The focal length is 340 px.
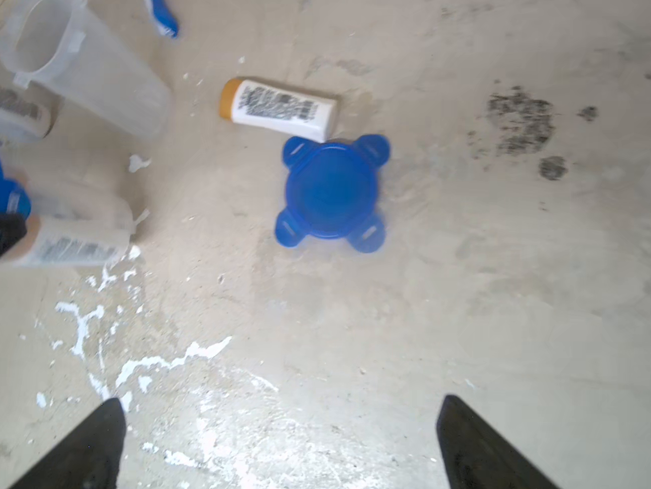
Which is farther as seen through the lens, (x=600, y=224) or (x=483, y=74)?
(x=483, y=74)

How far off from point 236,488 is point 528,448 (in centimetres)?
23.9

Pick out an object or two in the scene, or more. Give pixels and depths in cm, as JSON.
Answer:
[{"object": "blue toothbrush", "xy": [159, 5], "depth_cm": 37.0}, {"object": "open cup", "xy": [80, 60], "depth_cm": 24.0}]

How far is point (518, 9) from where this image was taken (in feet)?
1.03

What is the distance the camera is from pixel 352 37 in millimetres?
338

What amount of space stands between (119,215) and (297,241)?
18.1 cm

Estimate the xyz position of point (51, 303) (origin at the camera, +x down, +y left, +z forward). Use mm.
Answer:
(66, 326, 364)

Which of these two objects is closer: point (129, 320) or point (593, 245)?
point (593, 245)

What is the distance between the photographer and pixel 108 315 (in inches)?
13.77

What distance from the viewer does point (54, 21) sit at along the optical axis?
0.26 meters

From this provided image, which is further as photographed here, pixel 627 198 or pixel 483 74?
pixel 483 74

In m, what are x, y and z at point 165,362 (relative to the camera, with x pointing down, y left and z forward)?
(0.112, 0.165, 0.333)

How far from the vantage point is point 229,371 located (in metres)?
0.32

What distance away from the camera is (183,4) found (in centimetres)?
38.0

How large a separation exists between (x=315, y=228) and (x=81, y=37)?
241mm

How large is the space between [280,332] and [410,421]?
12.5 cm

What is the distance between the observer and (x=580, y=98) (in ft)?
0.98

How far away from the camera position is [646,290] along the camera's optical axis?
0.28m
